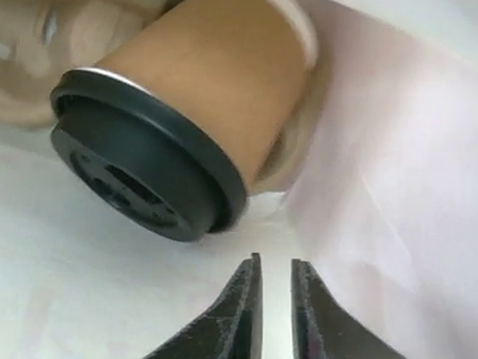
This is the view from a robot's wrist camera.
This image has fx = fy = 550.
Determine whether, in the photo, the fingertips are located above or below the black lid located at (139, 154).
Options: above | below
below
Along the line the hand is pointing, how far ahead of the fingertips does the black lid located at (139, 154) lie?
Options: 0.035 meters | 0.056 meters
0.056 meters
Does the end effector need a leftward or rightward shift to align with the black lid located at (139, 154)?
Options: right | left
left
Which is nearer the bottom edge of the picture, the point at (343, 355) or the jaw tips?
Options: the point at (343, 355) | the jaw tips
the point at (343, 355)
